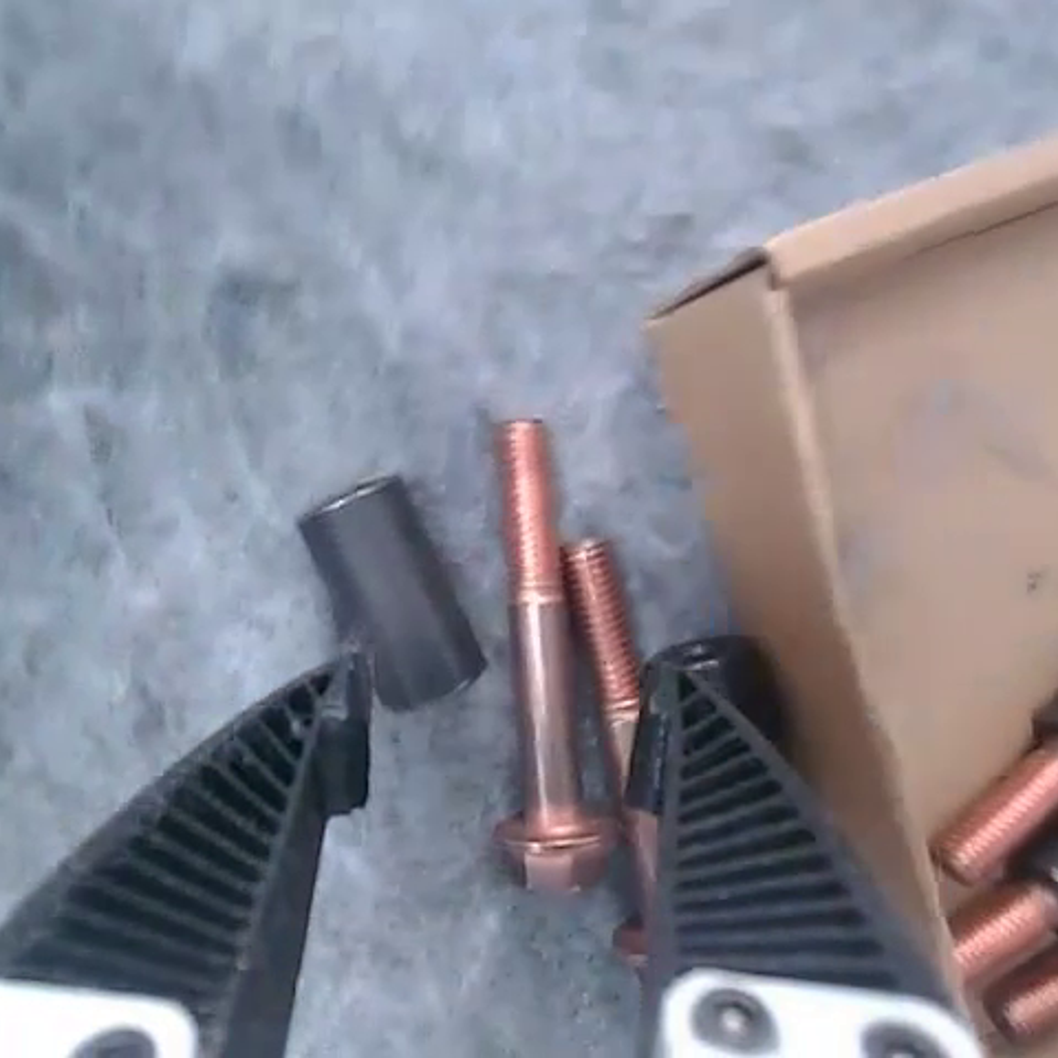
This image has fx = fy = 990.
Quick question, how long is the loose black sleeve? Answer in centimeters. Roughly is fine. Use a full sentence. At full length, the loose black sleeve measures close to 4cm.
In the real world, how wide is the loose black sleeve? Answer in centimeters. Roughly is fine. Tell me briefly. The true width of the loose black sleeve is 2cm.
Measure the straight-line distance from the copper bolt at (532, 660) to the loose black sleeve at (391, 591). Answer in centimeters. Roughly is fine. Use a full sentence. A string stretched from the copper bolt to the loose black sleeve would measure 3cm.
